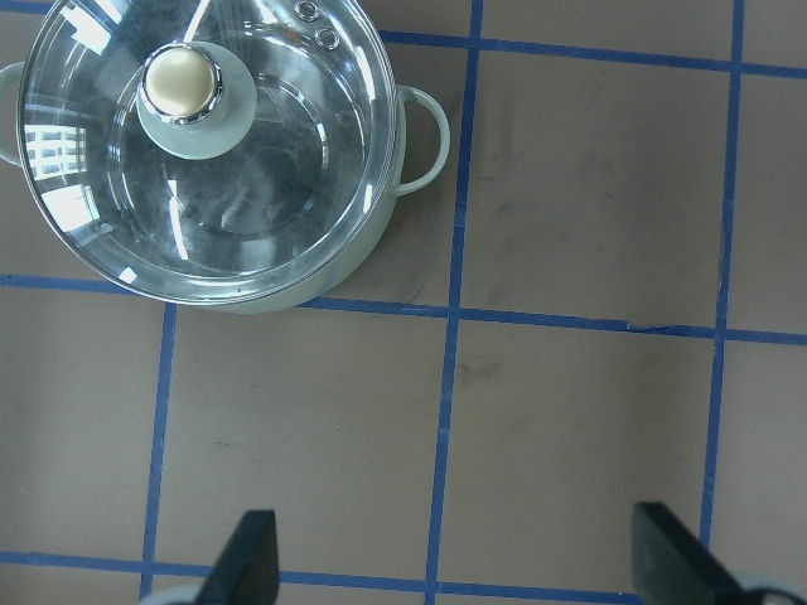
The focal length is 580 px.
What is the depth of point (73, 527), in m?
0.495
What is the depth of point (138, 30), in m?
0.408
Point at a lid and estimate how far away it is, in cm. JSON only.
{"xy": [208, 139], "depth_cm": 33.7}
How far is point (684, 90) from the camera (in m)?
0.513
